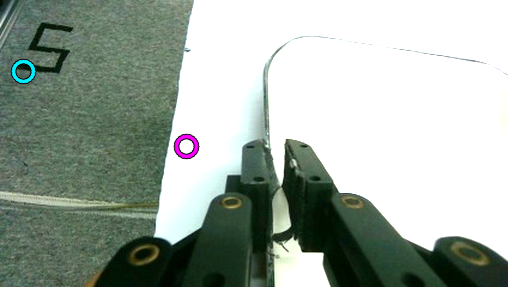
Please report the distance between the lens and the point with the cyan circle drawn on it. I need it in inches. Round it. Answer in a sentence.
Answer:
The depth of the point with the cyan circle drawn on it is 36 inches.
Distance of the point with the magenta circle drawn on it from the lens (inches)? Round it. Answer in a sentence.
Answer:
The depth of the point with the magenta circle drawn on it is 5 inches.
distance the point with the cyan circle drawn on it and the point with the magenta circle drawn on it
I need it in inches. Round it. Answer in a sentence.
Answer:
Measured in 3D, the distance from the point with the cyan circle drawn on it to the point with the magenta circle drawn on it is 45 inches.
